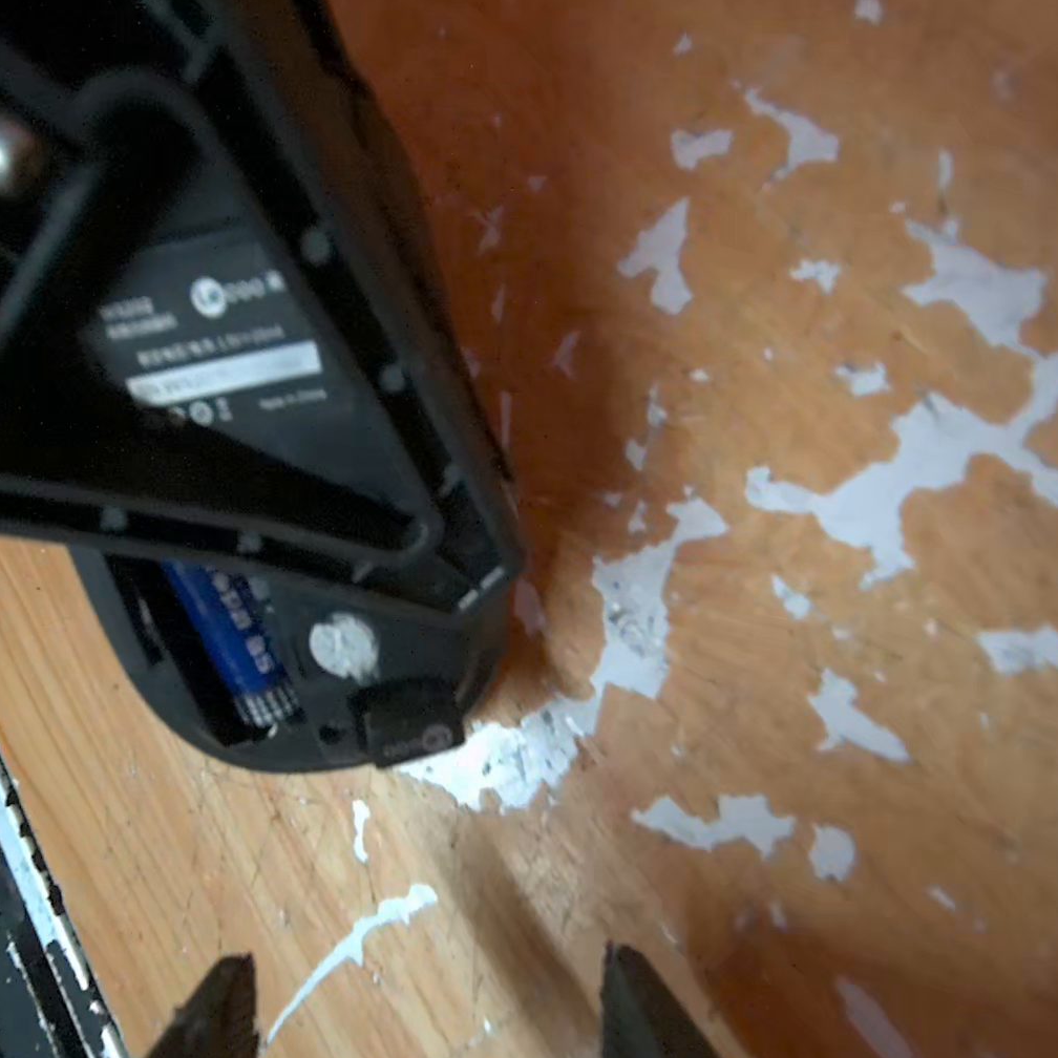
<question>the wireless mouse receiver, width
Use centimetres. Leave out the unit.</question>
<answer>1.4</answer>
